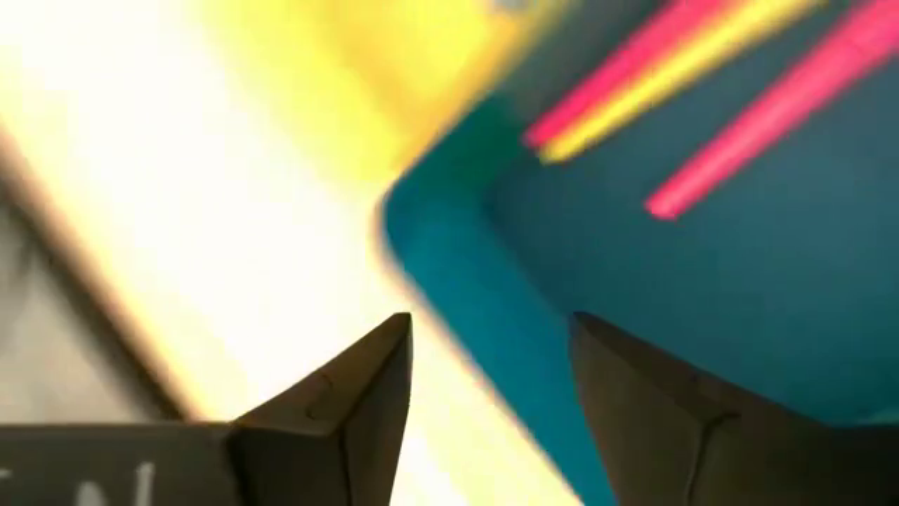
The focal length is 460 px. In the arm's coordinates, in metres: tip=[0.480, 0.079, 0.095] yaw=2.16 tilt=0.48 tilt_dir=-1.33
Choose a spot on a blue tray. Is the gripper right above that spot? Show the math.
Blue tray: pixel (753, 286)
Where the gripper would land: (576, 263)
Gap right in the picture ~ 0.066 m
Gap up in the picture ~ -0.004 m
Picture right, in the arm's axes = (cos(yaw), sin(yaw)) = (cos(2.16), sin(2.16)) = (-0.556, 0.831)
Picture up, in the arm's axes = (-sin(yaw), cos(yaw)) = (-0.831, -0.556)
Move = gap right * picture right + gap up * picture up = 0.066 * (-0.556, 0.831) + (-0.004) * (-0.831, -0.556) = (-0.033, 0.057) m
Target = tip + move = (0.480, 0.079) + (-0.033, 0.057) = (0.447, 0.136) m
Length of the move = sqrt((-0.033)**2 + 0.057**2) = 0.066 m
Lined up (within 0.02 m)? 0.066 >= 0.02, so no
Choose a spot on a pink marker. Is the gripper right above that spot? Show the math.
Pink marker: pixel (860, 47)
Where the gripper would land: (576, 263)
Gap right in the picture ~ 0.084 m
Gap up in the picture ~ 0.076 m
Picture right, in the arm's axes = (cos(yaw), sin(yaw)) = (cos(2.16), sin(2.16)) = (-0.556, 0.831)
Picture up, in the arm's axes = (-sin(yaw), cos(yaw)) = (-0.831, -0.556)
Move = gap right * picture right + gap up * picture up = 0.084 * (-0.556, 0.831) + 0.076 * (-0.831, -0.556) = (-0.110, 0.028) m
Target = tip + move = (0.480, 0.079) + (-0.110, 0.028) = (0.370, 0.107) m
Length of the move = sqrt((-0.110)**2 + 0.028**2) = 0.114 m
Lined up (within 0.02 m)? 0.114 >= 0.02, so no
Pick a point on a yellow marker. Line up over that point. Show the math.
Yellow marker: pixel (747, 23)
Where the gripper would land: (576, 263)
Gap right in the picture ~ 0.054 m
Gap up in the picture ~ 0.086 m
Picture right, in the arm's axes = (cos(yaw), sin(yaw)) = (cos(2.16), sin(2.16)) = (-0.556, 0.831)
Picture up, in the arm's axes = (-sin(yaw), cos(yaw)) = (-0.831, -0.556)
Move = gap right * picture right + gap up * picture up = 0.054 * (-0.556, 0.831) + 0.086 * (-0.831, -0.556) = (-0.101, -0.003) m
Target = tip + move = (0.480, 0.079) + (-0.101, -0.003) = (0.379, 0.076) m
Length of the move = sqrt((-0.101)**2 + (-0.003)**2) = 0.101 m
Lined up to begin with (within 0.02 m)? 0.101 >= 0.02, so no
